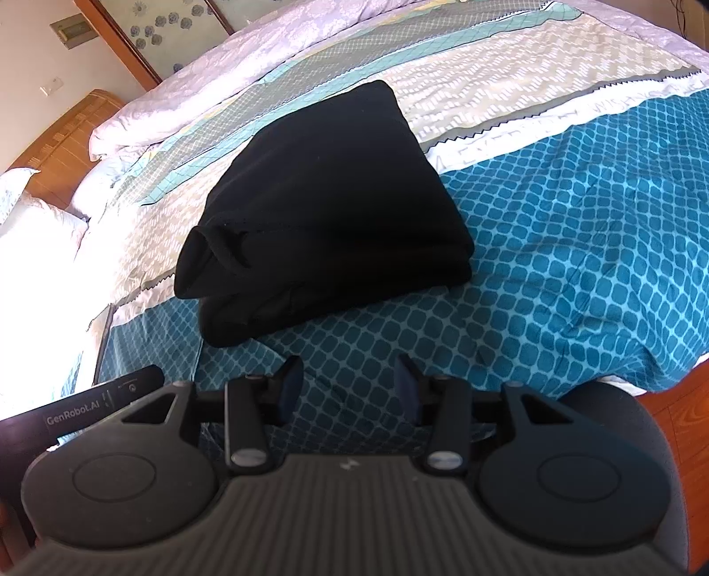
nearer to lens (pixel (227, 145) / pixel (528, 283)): pixel (528, 283)
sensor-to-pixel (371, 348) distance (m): 0.187
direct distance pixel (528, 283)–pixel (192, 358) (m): 0.260
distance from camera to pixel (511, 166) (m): 0.236
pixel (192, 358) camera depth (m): 0.260
